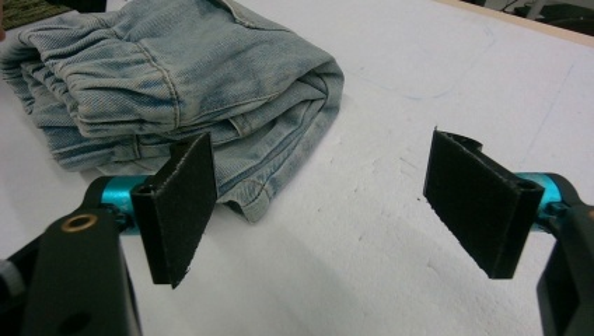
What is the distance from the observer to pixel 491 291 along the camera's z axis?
0.151 metres

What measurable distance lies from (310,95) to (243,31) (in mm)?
61

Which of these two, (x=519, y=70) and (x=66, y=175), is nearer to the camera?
(x=66, y=175)

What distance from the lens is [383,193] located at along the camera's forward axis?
19.0cm

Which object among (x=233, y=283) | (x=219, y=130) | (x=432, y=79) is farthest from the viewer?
(x=432, y=79)

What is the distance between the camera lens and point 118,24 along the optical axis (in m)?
0.198

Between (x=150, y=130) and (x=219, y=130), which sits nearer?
(x=150, y=130)

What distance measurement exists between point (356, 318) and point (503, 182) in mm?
99

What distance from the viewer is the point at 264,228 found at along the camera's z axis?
6.86 inches

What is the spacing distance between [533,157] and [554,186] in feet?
0.526

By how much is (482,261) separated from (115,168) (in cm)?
20.8

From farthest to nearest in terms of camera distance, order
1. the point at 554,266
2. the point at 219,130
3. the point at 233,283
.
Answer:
the point at 219,130 > the point at 233,283 > the point at 554,266

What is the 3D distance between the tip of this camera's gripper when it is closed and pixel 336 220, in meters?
0.071

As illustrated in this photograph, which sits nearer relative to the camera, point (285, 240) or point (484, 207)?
point (484, 207)

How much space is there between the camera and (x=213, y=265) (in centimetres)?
16.0

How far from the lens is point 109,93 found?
14.5 cm

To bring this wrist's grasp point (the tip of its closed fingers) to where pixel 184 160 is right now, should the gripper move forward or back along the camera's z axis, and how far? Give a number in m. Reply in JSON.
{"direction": "back", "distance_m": 0.024}

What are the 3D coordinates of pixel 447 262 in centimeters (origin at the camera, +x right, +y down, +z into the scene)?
(8.0, 5.1, 16.1)

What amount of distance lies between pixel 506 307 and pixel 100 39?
270 mm

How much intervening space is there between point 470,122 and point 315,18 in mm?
211

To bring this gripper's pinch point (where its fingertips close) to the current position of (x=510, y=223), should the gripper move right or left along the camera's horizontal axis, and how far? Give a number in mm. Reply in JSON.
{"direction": "right", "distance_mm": 43}

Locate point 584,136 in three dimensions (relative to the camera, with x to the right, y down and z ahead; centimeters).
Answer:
(21.2, -2.3, 22.3)

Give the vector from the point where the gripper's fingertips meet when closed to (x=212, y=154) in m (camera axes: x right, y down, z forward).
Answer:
(-0.040, -0.011, 0.002)

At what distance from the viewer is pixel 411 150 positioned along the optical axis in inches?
8.42

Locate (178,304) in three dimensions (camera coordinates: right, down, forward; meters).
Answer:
(-0.057, 0.067, 0.148)

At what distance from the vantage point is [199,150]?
0.100 metres

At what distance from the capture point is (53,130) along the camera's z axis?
0.560 feet
